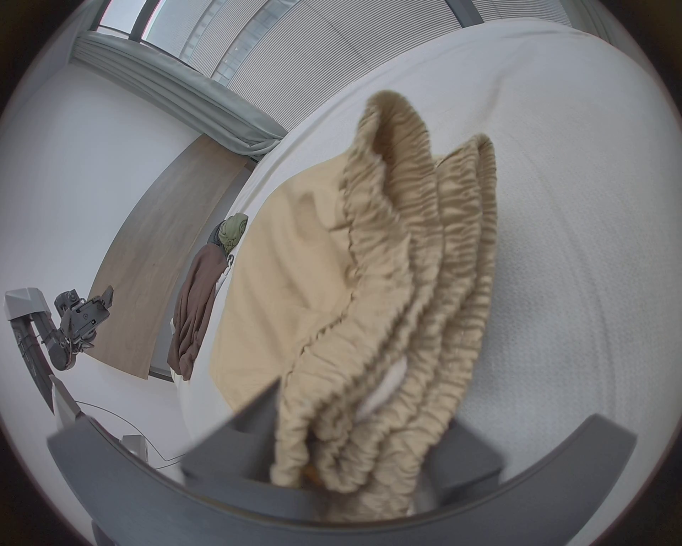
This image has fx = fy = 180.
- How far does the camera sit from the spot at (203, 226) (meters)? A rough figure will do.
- The camera is 0.85 m from the spot at (203, 226).
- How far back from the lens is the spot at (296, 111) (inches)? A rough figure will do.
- The camera is 36 in from the spot at (296, 111).
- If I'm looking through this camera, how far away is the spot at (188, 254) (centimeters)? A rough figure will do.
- Maybe 77 cm.
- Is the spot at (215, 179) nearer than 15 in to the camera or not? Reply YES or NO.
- NO.
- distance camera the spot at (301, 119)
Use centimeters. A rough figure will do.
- Close to 97 cm.
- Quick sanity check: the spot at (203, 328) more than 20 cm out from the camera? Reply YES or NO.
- YES.
